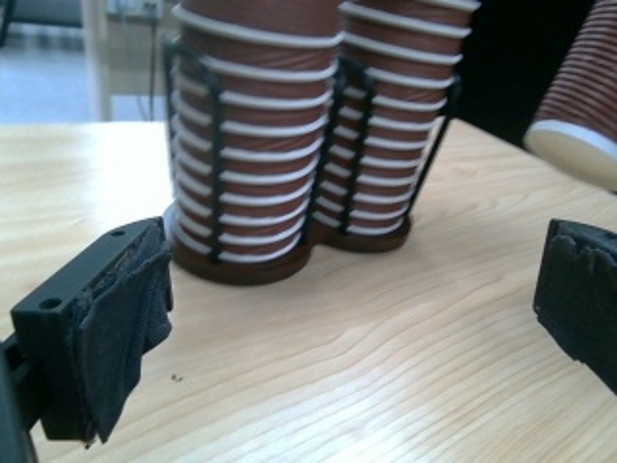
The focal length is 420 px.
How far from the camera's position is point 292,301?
25.5cm

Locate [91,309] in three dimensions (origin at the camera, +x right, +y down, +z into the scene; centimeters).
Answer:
(-3.5, 1.2, 6.6)

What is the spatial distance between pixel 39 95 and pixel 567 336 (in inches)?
106.62

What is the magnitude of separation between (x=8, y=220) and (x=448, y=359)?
0.951ft

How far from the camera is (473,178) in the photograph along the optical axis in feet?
1.63

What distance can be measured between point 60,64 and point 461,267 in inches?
126.26

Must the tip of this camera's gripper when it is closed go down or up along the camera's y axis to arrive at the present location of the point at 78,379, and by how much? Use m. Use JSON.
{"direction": "down", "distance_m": 0.017}

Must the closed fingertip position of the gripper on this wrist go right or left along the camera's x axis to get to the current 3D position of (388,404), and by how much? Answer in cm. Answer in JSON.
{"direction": "right", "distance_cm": 2.9}

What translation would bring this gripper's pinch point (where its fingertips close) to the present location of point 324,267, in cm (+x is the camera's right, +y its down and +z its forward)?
(0.1, 1.9, 18.0)

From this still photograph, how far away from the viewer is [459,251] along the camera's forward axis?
0.34m

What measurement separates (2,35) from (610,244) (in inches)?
151.72

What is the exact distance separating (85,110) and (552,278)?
2472mm

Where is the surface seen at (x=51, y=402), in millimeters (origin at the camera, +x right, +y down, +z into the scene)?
(-41, 27, 66)

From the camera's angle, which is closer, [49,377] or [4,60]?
[49,377]

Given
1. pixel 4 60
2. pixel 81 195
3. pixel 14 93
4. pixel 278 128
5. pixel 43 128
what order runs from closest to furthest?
1. pixel 278 128
2. pixel 81 195
3. pixel 43 128
4. pixel 14 93
5. pixel 4 60

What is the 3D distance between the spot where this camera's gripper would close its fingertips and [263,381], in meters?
0.12

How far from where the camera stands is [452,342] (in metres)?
0.25

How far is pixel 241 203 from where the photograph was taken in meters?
0.23

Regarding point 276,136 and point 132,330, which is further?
point 276,136

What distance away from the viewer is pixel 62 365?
63mm

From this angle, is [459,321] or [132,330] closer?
[132,330]

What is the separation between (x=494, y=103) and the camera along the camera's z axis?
1.29 meters

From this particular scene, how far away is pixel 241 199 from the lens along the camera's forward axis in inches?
9.12

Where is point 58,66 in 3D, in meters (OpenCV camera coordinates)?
(-1.635, -1.081, 2.710)

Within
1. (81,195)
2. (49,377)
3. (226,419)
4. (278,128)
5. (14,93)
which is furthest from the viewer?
(14,93)

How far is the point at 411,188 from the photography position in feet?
1.04

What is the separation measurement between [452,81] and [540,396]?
0.20 meters
